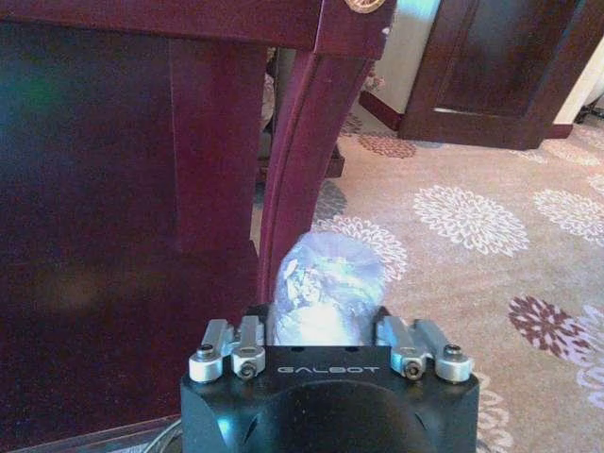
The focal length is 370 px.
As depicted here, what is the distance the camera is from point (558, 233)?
1.409 meters

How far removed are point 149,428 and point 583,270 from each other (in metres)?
1.389

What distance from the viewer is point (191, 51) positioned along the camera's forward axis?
0.663m

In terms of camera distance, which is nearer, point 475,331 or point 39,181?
point 39,181

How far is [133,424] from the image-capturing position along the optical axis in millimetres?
599

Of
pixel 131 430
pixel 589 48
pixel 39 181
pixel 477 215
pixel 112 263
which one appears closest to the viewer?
pixel 131 430

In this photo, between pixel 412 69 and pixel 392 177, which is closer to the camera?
pixel 392 177

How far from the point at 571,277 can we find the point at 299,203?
1.159 metres

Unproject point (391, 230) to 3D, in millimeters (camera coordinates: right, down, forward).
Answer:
(317, 10, 1267)

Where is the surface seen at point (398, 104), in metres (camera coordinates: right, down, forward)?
(0.534, -0.659, 1.964)

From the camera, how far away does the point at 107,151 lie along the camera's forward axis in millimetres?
732

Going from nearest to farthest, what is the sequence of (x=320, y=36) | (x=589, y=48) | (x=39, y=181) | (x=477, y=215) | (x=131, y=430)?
(x=320, y=36), (x=131, y=430), (x=39, y=181), (x=477, y=215), (x=589, y=48)

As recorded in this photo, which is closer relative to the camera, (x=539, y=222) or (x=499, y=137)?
(x=539, y=222)

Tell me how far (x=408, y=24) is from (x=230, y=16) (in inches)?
74.40

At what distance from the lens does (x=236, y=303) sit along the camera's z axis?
0.824 meters

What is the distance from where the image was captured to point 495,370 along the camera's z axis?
34.41 inches

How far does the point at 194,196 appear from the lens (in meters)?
0.844

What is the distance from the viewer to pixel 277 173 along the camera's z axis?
0.458 metres

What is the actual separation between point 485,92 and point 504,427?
64.29 inches

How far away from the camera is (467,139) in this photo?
198.0 cm

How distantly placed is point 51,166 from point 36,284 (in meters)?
0.256

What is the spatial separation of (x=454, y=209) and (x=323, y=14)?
1.288m

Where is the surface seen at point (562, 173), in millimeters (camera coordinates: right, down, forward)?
(1353, -281, 1882)
